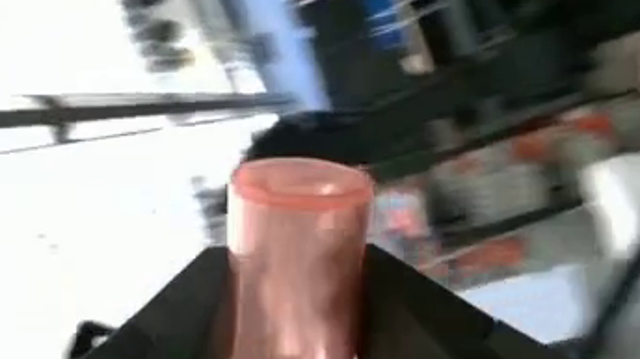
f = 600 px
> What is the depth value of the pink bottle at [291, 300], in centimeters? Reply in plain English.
The range from the camera to the pink bottle at [291, 300] is 9.0 centimeters.
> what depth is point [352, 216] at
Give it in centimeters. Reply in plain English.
Point [352, 216] appears at a camera distance of 9.1 centimeters.
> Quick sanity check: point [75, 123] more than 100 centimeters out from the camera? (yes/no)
Yes
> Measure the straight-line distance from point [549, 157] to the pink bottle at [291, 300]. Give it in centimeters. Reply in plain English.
The straight-line distance between point [549, 157] and the pink bottle at [291, 300] is 296.4 centimeters.
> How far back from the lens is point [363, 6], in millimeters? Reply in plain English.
In camera coordinates, point [363, 6] has a depth of 4305 millimeters.
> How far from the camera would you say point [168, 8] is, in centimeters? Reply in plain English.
Point [168, 8] has a depth from the camera of 457.7 centimeters.
